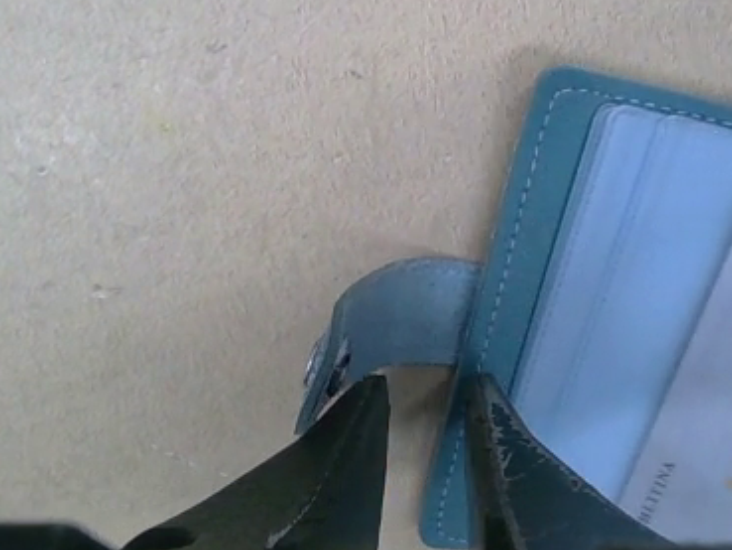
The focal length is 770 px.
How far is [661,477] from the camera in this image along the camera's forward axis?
0.153 m

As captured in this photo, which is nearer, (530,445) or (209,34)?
(530,445)

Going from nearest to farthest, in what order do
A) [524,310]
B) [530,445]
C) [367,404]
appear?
[530,445] → [367,404] → [524,310]

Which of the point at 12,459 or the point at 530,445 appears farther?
the point at 12,459

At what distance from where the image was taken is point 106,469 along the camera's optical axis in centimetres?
16.4

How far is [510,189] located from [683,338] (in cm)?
4.5

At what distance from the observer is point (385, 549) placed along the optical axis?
17.1cm

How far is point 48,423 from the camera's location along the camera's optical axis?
6.34 inches

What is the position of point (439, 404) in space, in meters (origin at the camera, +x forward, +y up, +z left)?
(0.159, -0.026, -0.015)

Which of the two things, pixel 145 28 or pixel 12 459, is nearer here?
pixel 145 28

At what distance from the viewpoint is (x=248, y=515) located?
82 millimetres

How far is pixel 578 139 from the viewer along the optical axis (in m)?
0.135

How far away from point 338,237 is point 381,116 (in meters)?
0.024

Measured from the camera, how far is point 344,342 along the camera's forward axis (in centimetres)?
15.4

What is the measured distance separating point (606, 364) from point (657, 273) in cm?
2.1

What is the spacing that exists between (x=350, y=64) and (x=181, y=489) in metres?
0.093

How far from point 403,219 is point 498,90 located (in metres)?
0.030

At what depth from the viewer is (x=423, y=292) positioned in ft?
0.491

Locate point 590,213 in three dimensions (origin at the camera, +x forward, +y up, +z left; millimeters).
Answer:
(138, 11, -41)

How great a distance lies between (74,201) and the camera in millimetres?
147

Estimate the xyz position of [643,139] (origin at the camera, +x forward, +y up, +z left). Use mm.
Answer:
(133, 24, -50)

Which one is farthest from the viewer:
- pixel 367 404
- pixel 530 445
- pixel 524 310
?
pixel 524 310

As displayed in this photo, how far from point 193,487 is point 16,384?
4.0 centimetres
